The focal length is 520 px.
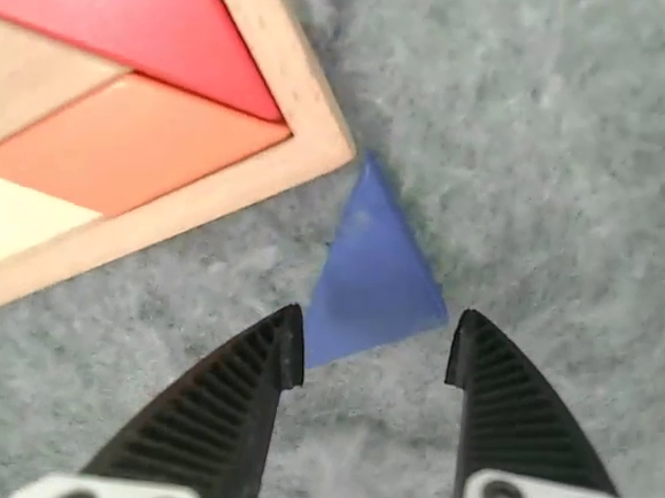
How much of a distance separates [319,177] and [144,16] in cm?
5.2

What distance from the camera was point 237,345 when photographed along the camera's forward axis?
4.25 inches

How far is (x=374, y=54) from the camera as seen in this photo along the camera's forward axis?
0.113m

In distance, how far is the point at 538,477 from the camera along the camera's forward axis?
0.080 metres

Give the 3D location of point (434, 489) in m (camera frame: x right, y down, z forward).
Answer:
(0.035, 0.083, 0.184)

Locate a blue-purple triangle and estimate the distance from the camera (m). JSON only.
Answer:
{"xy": [370, 273], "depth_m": 0.135}

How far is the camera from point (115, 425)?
0.178 m

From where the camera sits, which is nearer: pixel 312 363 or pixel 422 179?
pixel 422 179

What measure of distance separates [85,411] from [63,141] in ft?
0.326

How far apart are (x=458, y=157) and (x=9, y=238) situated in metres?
0.119

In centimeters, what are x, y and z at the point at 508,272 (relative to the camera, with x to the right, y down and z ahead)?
(4.6, 0.6, 13.8)

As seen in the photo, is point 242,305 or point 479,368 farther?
point 242,305

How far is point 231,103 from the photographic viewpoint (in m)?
0.111

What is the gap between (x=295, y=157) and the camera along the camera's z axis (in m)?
0.117

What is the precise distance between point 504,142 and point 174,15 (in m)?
0.076

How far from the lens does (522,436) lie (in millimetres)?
88

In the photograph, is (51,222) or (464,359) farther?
(51,222)

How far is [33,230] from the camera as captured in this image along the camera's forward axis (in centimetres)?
13.8
